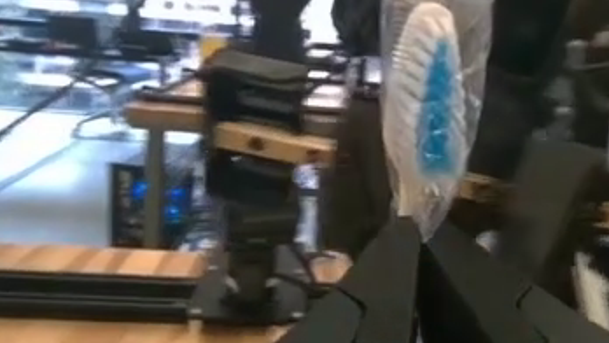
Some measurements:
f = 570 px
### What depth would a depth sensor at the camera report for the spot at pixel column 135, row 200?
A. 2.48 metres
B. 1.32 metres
A. 2.48 metres

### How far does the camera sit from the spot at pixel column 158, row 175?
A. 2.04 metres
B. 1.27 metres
A. 2.04 metres

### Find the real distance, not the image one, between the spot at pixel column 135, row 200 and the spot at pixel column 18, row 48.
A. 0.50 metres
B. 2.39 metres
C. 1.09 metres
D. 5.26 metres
B. 2.39 metres

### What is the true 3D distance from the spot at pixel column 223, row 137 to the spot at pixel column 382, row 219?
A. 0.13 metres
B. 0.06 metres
B. 0.06 metres

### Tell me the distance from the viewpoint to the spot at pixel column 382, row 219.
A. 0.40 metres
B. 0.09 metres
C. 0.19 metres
C. 0.19 metres

